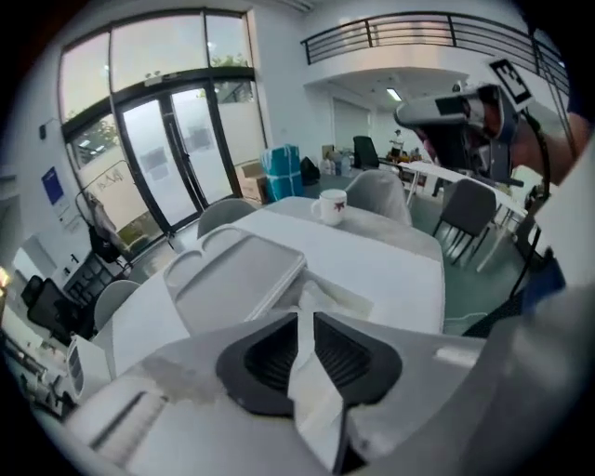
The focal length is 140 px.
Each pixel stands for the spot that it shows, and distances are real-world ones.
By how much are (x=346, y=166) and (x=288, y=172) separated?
2382mm

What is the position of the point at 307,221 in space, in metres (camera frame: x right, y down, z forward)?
(0.020, -0.062, 0.429)

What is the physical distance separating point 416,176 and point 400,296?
1.395 m

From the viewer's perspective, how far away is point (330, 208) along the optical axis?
0.358 meters

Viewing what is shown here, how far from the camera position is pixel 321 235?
368 millimetres

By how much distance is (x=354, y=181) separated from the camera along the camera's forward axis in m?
0.742

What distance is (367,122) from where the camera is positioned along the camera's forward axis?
401.6cm

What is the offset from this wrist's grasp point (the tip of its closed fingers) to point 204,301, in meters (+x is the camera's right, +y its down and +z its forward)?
(-0.144, 0.032, 0.057)

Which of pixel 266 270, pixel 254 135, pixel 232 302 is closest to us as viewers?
pixel 232 302

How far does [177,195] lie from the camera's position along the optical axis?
5.786ft

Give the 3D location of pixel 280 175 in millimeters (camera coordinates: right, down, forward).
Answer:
(-292, -943, 1859)

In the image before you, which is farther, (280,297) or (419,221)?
(419,221)

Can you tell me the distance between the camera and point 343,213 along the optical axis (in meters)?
0.373

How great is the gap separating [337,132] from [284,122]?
1920 millimetres

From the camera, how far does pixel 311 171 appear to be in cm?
257.1

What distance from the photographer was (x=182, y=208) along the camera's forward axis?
191.1cm

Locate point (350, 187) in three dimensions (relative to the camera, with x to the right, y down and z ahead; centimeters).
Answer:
(28.5, -31.7, 75.9)

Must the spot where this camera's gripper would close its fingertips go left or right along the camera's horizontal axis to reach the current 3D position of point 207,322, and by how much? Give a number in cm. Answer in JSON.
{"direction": "left", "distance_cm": 12.7}

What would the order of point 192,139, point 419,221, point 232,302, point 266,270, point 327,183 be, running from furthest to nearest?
point 327,183 → point 192,139 → point 419,221 → point 266,270 → point 232,302

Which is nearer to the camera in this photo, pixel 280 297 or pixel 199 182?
pixel 280 297

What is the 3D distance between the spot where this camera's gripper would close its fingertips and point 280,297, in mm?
78

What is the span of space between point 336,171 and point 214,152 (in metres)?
2.861

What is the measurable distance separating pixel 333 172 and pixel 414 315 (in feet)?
12.329

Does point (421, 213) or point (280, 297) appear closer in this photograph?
point (280, 297)

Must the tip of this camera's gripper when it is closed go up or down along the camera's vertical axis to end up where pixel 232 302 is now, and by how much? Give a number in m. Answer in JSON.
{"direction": "down", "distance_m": 0.027}

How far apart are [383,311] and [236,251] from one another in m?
0.272

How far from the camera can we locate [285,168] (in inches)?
72.72
